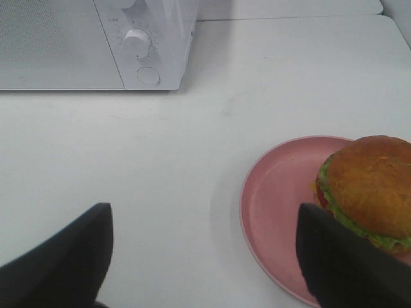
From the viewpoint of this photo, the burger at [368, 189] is 271 mm away.
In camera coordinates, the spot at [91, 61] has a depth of 502 mm.
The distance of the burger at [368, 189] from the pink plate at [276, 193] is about 133 mm.
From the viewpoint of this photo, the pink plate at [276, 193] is 391 mm away.
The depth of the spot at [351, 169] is 287 mm.
